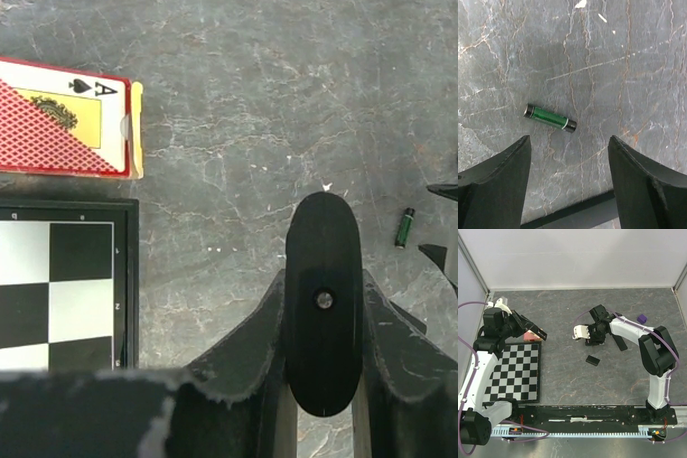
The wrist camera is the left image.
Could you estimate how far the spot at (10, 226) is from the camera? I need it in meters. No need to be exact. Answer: 0.30 m
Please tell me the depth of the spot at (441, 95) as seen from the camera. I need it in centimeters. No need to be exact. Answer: 50 cm
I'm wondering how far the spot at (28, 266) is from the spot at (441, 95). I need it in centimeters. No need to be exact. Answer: 43 cm
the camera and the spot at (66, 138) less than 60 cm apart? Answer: yes
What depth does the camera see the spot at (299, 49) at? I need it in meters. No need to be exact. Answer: 0.42 m
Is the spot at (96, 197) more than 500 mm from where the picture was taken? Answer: no
